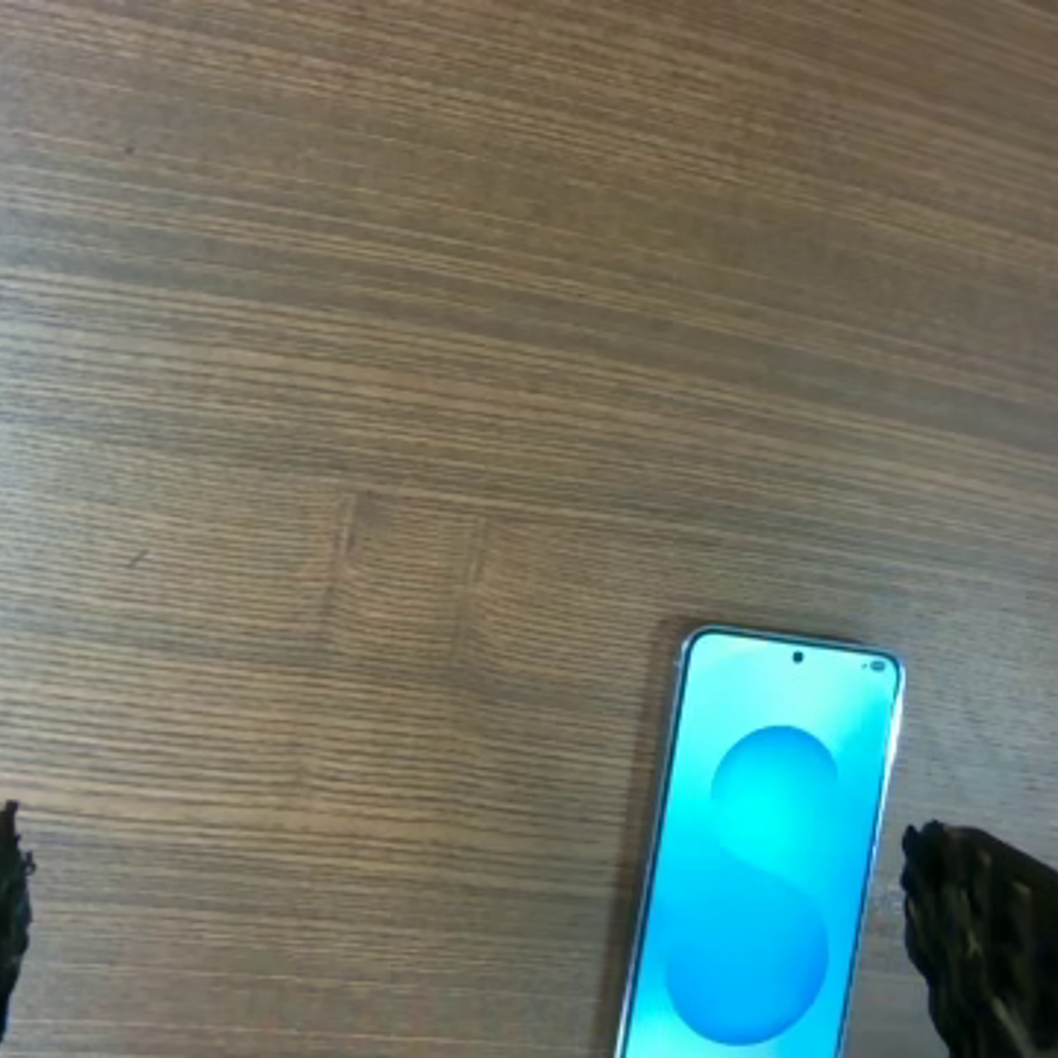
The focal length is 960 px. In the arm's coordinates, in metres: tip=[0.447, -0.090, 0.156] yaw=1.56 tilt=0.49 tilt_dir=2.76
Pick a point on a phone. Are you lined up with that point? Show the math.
Phone: pixel (789, 700)
Spot straight below the gripper: (364, 652)
Gap right in the picture ≈ 0.122 m
Gap up in the picture ≈ -0.016 m
Picture right, in the arm's axes = (cos(yaw), sin(yaw)) = (cos(1.56), sin(1.56)) = (0.011, 1.000)
Picture up, in the arm's axes = (-sin(yaw), cos(yaw)) = (-1.000, 0.011)
Move = gap right · picture right + gap up · picture up = 0.122 · (0.011, 1.000) + (-0.016) · (-1.000, 0.011) = (0.017, 0.122) m
Goal = tip + move = (0.447, -0.090) + (0.017, 0.122) = (0.464, 0.032) m
Length of the move = √(0.017² + 0.122²) = 0.123 m
Lined up (within 0.02 m)? 0.123 ≥ 0.02, so no
